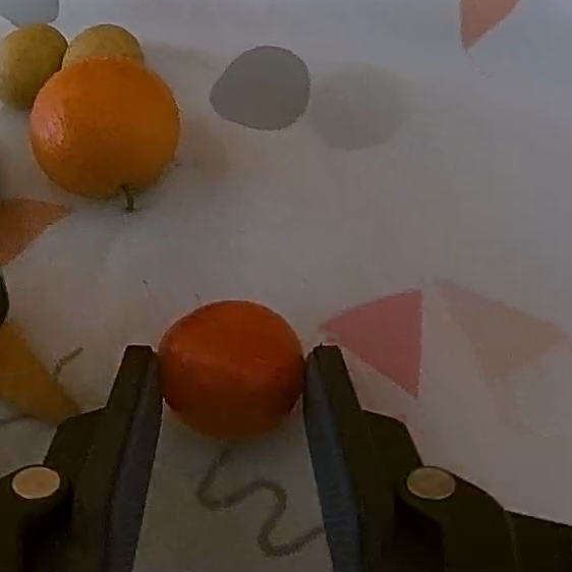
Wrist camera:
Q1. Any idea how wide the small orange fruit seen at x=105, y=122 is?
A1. Approximately 4.0 cm

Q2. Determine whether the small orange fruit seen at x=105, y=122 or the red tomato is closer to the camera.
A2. The red tomato

